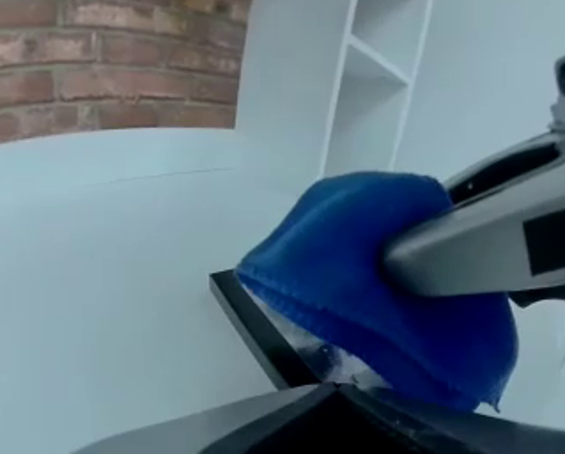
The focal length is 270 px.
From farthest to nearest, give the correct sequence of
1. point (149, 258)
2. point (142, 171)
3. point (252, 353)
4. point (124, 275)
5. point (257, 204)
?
point (142, 171) > point (257, 204) > point (149, 258) > point (124, 275) > point (252, 353)

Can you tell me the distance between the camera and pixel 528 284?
5.9cm

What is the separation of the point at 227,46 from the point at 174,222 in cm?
45.2

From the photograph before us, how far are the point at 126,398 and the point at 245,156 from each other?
0.48 metres

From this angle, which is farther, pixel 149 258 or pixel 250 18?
pixel 250 18

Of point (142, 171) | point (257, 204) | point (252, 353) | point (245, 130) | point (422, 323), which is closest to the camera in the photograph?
point (422, 323)

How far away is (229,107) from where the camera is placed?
599 millimetres

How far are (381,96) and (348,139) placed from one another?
13.1cm

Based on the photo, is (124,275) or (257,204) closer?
(124,275)

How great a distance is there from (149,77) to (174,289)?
0.45 metres

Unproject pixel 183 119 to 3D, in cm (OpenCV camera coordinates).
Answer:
(-20.7, -22.1, 53.7)

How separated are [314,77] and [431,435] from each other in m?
0.43

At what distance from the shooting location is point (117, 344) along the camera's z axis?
0.13 m

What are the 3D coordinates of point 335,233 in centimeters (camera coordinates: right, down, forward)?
(1.8, 0.2, 9.1)

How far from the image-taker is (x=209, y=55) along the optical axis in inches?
20.34

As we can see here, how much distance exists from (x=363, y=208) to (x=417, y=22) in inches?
24.60

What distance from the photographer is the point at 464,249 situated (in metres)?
0.07

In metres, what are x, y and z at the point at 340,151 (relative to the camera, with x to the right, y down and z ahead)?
(0.145, -0.194, 0.662)

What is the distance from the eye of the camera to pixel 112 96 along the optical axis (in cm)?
42.5

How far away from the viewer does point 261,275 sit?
9.4cm

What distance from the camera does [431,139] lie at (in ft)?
2.51

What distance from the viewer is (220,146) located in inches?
20.81
